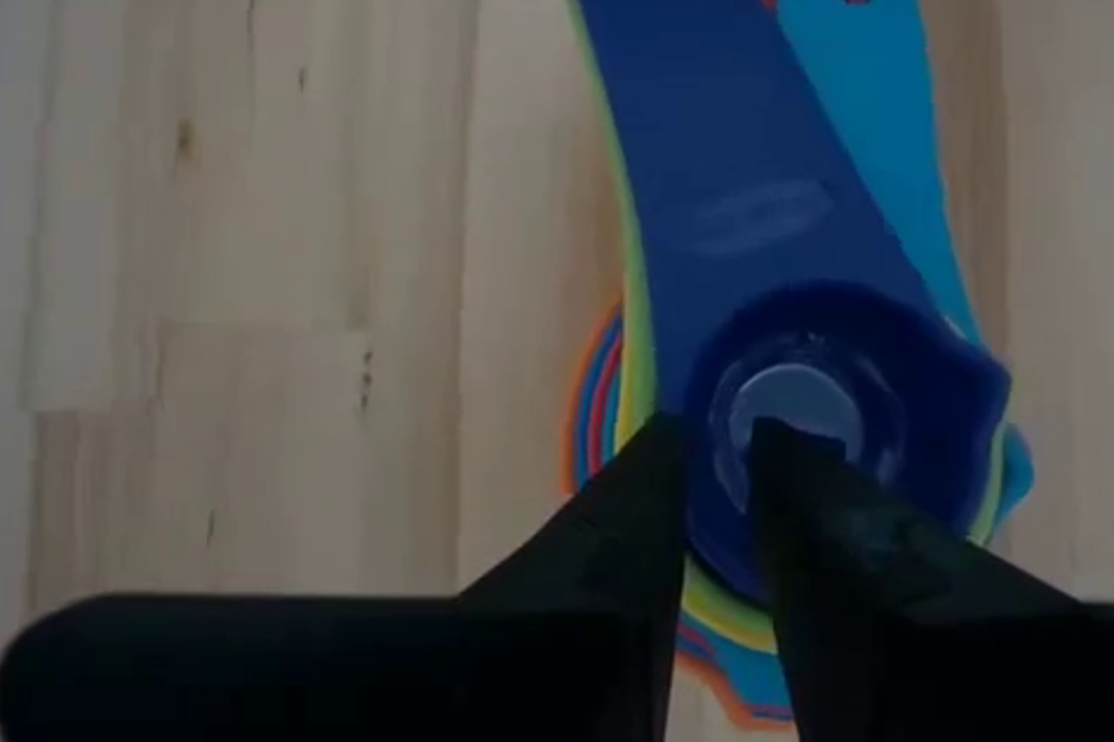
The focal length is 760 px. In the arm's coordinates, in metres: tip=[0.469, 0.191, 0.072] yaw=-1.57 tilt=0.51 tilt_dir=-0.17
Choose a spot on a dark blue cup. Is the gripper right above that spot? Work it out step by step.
Dark blue cup: pixel (847, 400)
Spot straight below the gripper: (723, 458)
Offset right in the picture ≈ 0.021 m
Offset up in the picture ≈ 0.010 m
Picture right, in the arm's axes = (cos(yaw), sin(yaw)) = (cos(-1.57), sin(-1.57)) = (0.001, -1.000)
Picture up, in the arm's axes = (-sin(yaw), cos(yaw)) = (1.000, 0.001)
Move = offset right × picture right + offset up × picture up = 0.021 × (0.001, -1.000) + 0.010 × (1.000, 0.001) = (0.010, -0.021) m
Target = tip + move = (0.469, 0.191) + (0.010, -0.021) = (0.479, 0.170) m
Length of the move = √(0.010² + (-0.021)²) = 0.023 m
Lined up (within 0.02 m)? 0.023 ≥ 0.02, so no
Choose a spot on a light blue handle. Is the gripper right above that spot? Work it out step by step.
Light blue handle: pixel (894, 111)
Spot straight below the gripper: (723, 458)
Offset right in the picture ≈ 0.031 m
Offset up in the picture ≈ 0.060 m
Picture right, in the arm's axes = (cos(yaw), sin(yaw)) = (cos(-1.57), sin(-1.57)) = (0.001, -1.000)
Picture up, in the arm's axes = (-sin(yaw), cos(yaw)) = (1.000, 0.001)
Move = offset right × picture right + offset up × picture up = 0.031 × (0.001, -1.000) + 0.060 × (1.000, 0.001) = (0.060, -0.031) m
Target = tip + move = (0.469, 0.191) + (0.060, -0.031) = (0.529, 0.160) m
Length of the move = √(0.060² + (-0.031)²) = 0.068 m
Lined up (within 0.02 m)? 0.068 ≥ 0.02, so no
